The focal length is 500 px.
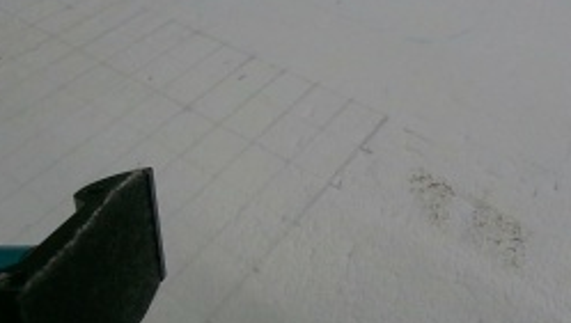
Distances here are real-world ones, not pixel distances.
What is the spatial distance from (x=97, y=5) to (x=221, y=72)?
3.94 inches

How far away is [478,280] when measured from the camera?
6.58 inches

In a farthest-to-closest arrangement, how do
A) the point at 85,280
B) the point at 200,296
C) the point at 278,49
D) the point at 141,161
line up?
the point at 278,49
the point at 141,161
the point at 200,296
the point at 85,280

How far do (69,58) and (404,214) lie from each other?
0.185 meters

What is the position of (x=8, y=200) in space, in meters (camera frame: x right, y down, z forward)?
(-0.106, 0.015, 0.199)

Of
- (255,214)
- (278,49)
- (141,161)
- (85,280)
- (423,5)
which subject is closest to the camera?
(85,280)

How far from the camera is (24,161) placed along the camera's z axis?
0.213 metres

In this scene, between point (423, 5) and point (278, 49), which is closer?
point (278, 49)

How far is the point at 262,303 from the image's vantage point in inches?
6.48

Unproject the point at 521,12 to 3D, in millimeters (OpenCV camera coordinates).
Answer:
(138, -87, 282)

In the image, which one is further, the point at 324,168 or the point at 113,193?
the point at 324,168

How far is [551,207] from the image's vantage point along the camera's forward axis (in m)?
0.187

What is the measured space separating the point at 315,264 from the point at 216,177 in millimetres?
56

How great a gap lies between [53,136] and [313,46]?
13.1 centimetres

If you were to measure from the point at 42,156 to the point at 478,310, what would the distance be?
18.0 centimetres

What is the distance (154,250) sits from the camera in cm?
9.5

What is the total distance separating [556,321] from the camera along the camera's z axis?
156 mm

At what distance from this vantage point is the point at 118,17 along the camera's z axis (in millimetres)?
287

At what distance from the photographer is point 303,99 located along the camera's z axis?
23.4 centimetres

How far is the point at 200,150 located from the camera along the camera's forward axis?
214 millimetres

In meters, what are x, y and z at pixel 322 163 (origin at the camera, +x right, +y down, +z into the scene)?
(0.016, 0.001, 0.207)

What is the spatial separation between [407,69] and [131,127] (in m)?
0.134

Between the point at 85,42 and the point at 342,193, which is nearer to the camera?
the point at 342,193
